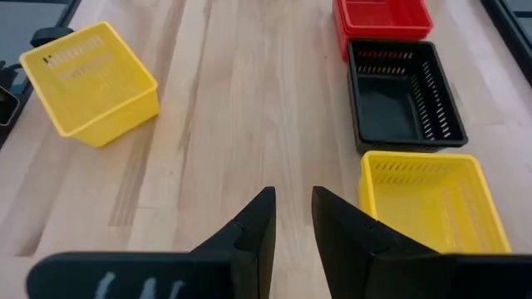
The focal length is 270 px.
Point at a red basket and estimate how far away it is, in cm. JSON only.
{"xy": [368, 19], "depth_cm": 44.1}
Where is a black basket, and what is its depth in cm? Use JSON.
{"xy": [407, 120], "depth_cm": 35.1}
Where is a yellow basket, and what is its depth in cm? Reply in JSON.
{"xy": [95, 84], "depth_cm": 37.2}
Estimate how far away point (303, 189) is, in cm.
30.7
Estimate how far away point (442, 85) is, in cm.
31.4
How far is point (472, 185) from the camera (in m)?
0.255
